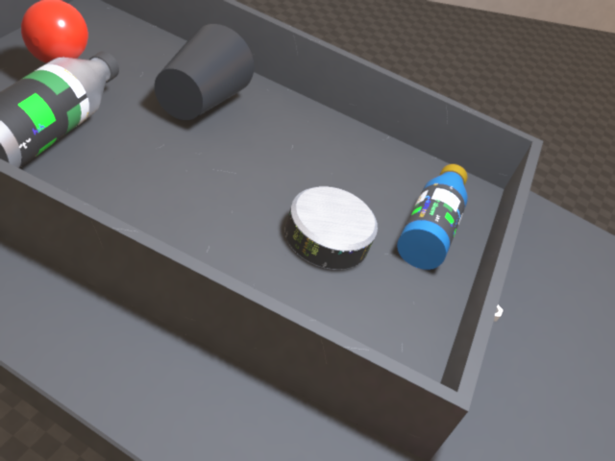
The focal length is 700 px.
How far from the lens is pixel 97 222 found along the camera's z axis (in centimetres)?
52.5

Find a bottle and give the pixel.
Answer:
(51, 104)

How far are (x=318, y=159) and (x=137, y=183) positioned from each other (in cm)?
20.5

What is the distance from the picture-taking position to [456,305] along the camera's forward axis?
66.3 centimetres

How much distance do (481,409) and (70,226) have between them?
36.8 centimetres

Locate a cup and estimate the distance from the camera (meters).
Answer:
(205,72), 0.711 meters

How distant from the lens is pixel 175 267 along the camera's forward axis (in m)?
0.520

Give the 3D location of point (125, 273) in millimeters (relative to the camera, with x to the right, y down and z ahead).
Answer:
(-143, 34, 548)

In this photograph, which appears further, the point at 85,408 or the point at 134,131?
the point at 134,131

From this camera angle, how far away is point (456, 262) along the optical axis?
707mm

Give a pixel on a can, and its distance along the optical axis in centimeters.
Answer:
(330, 228), 64.1 centimeters

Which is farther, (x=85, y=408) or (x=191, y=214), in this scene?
(x=191, y=214)

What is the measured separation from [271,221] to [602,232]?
1.330ft

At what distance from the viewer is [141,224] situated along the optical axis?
24.89 inches

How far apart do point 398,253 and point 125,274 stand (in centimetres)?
27.6

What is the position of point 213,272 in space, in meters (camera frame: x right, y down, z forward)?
(-0.070, 0.031, 0.517)

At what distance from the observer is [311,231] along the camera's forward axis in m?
0.631

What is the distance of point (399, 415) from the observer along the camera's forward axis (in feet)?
1.702

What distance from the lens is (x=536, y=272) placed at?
73.4 centimetres

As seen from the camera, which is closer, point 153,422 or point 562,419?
point 153,422
